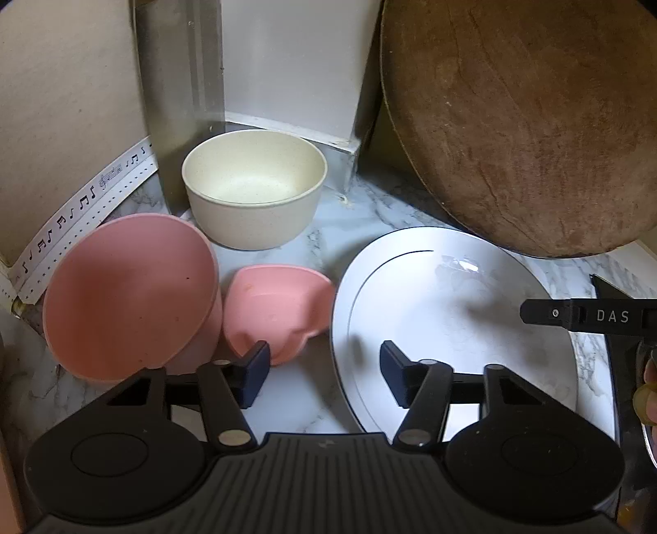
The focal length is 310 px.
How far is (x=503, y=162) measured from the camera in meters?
0.225

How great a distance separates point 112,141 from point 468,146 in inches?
11.00

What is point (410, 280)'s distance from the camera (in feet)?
0.772

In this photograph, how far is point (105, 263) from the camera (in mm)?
170

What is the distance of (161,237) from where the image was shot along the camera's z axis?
0.182 metres

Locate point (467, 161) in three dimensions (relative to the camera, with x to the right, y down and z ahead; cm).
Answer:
(12.4, -9.8, 23.5)

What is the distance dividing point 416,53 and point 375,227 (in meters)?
0.162

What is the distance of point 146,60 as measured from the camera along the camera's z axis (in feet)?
0.475

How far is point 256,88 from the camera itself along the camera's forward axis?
245 millimetres

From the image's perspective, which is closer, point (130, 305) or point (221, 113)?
point (130, 305)

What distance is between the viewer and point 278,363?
0.174 metres

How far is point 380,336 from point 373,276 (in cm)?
4.3

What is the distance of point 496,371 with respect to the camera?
0.285ft

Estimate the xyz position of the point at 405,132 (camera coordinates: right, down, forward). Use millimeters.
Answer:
(67, -116, 229)

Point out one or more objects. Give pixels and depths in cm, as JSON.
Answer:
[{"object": "marble counter", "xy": [370, 205], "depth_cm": 30.4}]

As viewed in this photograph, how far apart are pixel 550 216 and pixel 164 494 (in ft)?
1.151

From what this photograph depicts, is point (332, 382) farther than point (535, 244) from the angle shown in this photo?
No

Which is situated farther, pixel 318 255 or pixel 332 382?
pixel 318 255
